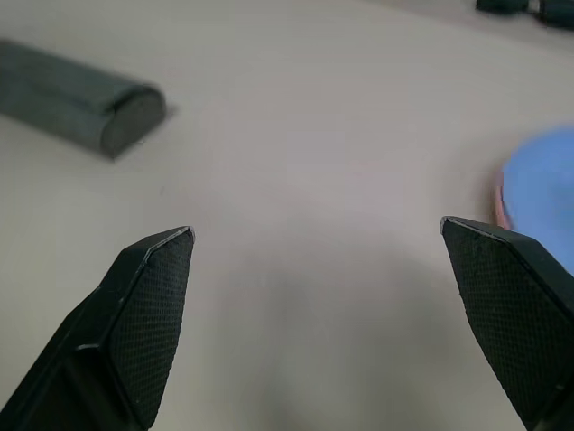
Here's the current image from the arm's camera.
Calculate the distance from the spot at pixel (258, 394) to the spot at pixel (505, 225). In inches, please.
5.7
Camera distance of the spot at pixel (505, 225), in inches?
6.9
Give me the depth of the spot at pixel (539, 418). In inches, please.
2.5
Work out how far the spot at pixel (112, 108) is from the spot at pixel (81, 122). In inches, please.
0.9
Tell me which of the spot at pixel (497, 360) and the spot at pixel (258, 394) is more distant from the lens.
spot at pixel (258, 394)
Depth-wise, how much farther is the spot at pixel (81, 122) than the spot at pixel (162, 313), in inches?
5.5
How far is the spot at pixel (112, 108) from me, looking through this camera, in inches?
8.3
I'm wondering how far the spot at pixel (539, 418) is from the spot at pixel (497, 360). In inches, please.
0.5
